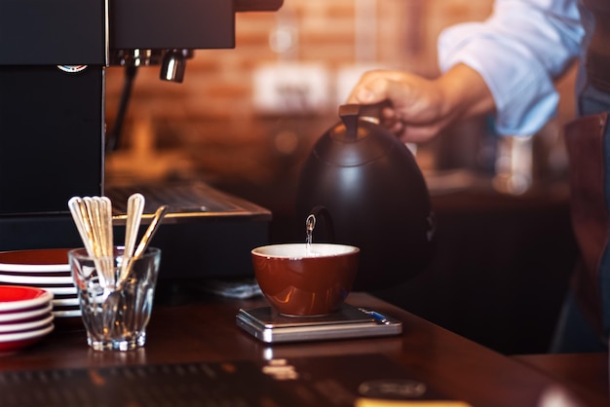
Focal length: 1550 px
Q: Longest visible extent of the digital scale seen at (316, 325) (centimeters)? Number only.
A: 14.6
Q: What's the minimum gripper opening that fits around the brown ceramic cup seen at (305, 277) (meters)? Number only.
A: 0.089
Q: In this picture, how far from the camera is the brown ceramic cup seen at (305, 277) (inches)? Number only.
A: 54.3
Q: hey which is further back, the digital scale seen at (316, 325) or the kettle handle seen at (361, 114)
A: kettle handle
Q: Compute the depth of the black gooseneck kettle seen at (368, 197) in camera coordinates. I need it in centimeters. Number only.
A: 154.5
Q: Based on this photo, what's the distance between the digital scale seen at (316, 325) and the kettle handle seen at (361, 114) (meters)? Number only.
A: 0.371
